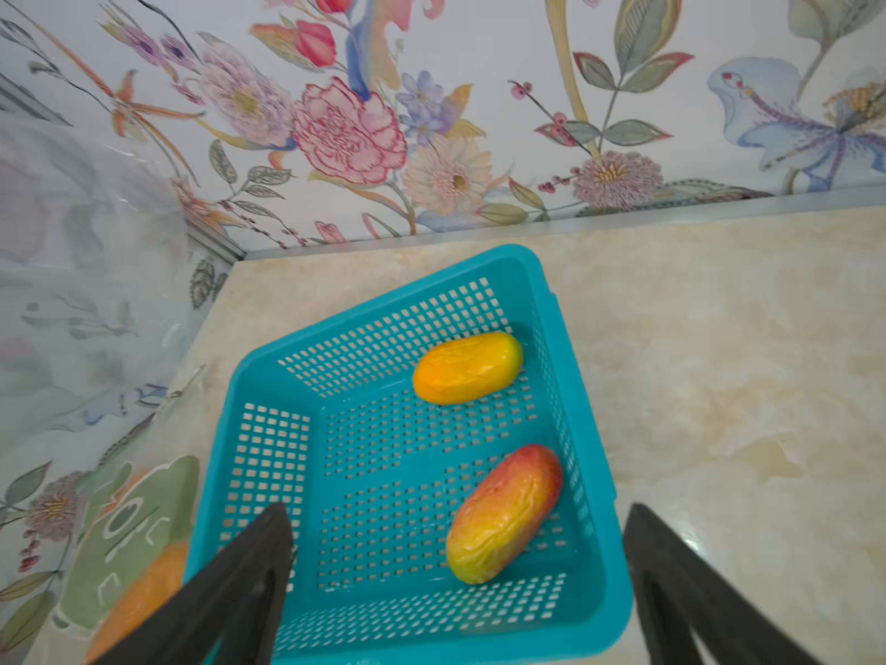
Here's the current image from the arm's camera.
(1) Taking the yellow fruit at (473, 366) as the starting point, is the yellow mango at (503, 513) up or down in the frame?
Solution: Down.
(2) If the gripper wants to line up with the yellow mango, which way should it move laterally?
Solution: Right.
